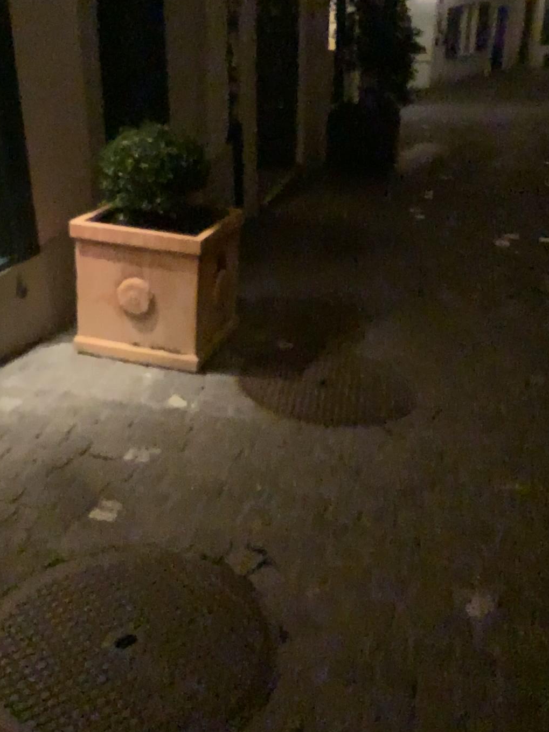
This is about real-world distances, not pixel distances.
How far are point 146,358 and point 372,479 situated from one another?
1.15 meters

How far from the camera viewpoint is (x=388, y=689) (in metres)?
1.92

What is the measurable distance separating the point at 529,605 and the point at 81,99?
9.66 ft

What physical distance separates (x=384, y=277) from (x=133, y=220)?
1868 millimetres

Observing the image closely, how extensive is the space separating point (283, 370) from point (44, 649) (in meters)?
1.76

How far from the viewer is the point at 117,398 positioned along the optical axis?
10.5 feet

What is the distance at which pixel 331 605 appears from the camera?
7.18 ft

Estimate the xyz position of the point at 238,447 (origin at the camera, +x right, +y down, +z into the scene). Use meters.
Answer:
(-0.12, 0.27, 2.92)

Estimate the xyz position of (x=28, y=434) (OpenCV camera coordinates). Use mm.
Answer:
(-830, 233, 2917)

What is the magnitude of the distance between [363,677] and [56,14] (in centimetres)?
297

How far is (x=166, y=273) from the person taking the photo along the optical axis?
3376 mm

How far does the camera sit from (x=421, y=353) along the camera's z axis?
3.78 m

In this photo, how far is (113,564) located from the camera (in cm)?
231

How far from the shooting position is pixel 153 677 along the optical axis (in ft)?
6.36

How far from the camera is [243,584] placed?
225 centimetres

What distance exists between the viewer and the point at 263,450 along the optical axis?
9.52 ft

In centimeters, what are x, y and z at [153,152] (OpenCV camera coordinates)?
(-47, -83, 335)

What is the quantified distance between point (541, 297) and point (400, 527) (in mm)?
2483
